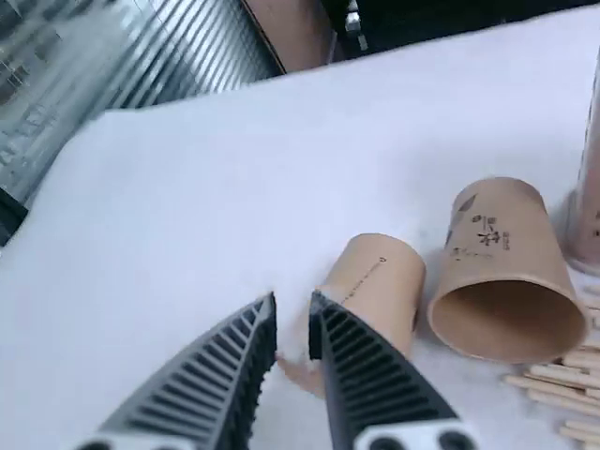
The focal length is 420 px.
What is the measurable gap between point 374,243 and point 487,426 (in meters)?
0.108

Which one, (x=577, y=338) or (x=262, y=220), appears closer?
(x=577, y=338)

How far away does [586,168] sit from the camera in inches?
8.26

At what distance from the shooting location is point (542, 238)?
0.205 metres

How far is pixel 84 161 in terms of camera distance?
53.6cm

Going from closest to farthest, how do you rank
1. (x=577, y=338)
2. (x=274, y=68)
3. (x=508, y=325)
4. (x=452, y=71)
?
(x=577, y=338), (x=508, y=325), (x=452, y=71), (x=274, y=68)

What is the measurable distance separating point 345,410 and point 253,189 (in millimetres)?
314

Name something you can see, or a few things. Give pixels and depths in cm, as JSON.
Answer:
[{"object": "brown board-like slab", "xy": [292, 28], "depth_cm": 115.5}, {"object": "grey ribbed metal panel", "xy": [113, 66], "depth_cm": 73.9}]

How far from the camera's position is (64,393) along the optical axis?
0.319 meters

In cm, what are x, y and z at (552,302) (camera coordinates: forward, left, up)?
(21.1, -12.5, -3.8)

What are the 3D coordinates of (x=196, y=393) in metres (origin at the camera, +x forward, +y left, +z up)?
(0.088, 0.022, -0.035)

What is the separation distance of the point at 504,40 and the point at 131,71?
0.630 meters

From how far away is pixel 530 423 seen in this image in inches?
8.21

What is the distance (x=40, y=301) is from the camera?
1.305 feet

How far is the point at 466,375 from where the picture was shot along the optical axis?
23.1 centimetres

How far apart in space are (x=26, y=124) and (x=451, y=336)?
2.045 feet

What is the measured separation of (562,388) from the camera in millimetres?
208

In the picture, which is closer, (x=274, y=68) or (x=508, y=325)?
(x=508, y=325)
